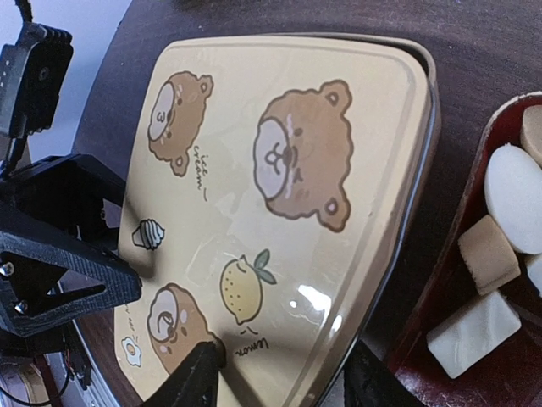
Question: How far away from the viewer does point (268, 110) sit?
1) 18 cm
2) 8 cm
3) 2 cm
4) 4 cm
Answer: 2) 8 cm

Question: Checking: how far is point (185, 34) from point (415, 259)?
1) 43 cm
2) 26 cm
Answer: 2) 26 cm

Question: How far off is point (350, 360) from point (266, 328)?
1) 2 cm
2) 3 cm
Answer: 2) 3 cm

Question: Which is more close to camera, point (461, 20) or point (350, 360)?
1) point (461, 20)
2) point (350, 360)
Answer: 2) point (350, 360)

Question: Could you check which is nearer to the camera, point (418, 293) or point (266, 328)?
1) point (418, 293)
2) point (266, 328)
Answer: 2) point (266, 328)

